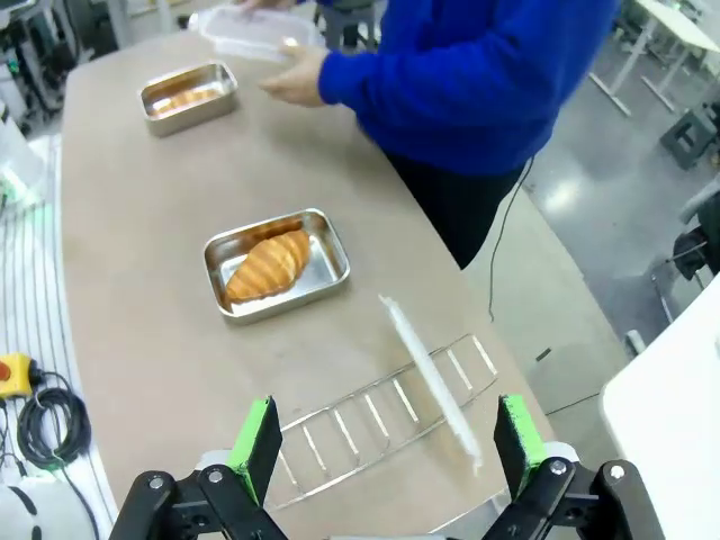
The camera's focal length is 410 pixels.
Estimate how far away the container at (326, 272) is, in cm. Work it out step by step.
True span ≈ 19.6 cm
Edges: (210, 286), (340, 242)
Span in the image = √((340 - 210)² + (286 - 242)²) = 137 px
Distance = focal length × true span / span in the image = 410 × 19.6 / 137 = 58.7 cm
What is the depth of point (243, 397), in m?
0.51
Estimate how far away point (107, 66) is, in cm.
89.2
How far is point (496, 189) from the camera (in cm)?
66.8
